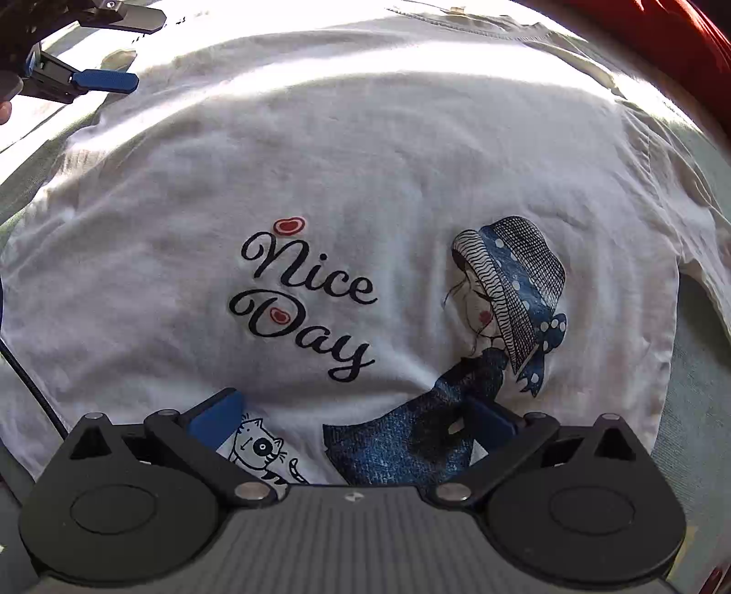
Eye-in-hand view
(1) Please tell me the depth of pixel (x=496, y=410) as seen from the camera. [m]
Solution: 0.103 meters
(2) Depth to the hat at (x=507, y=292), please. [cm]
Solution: 14.5 centimeters
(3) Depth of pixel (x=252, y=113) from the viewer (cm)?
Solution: 17.7 centimeters
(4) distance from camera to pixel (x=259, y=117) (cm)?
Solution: 17.6 centimeters
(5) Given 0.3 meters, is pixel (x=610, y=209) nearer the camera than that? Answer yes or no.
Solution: yes
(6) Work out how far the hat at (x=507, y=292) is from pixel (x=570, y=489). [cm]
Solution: 10.9 centimeters
